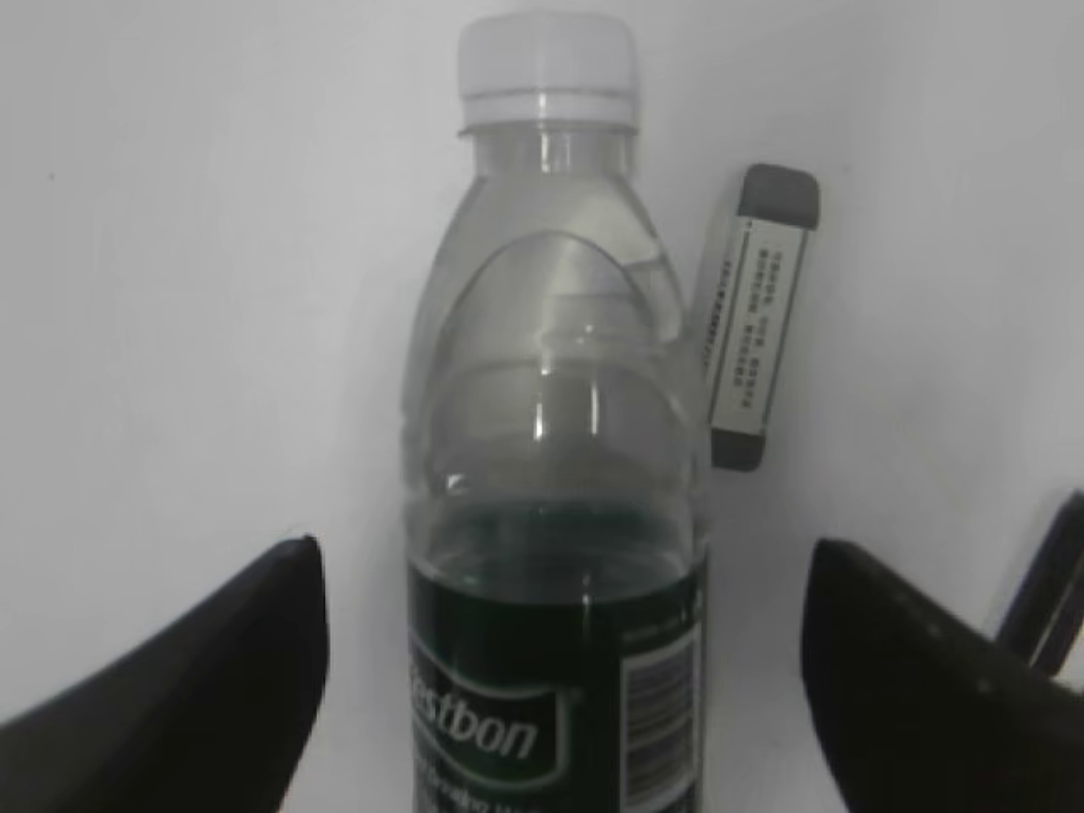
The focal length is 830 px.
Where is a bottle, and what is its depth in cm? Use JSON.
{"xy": [554, 431], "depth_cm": 14.3}
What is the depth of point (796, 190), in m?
0.18
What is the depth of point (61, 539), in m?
0.20
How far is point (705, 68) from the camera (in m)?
0.18
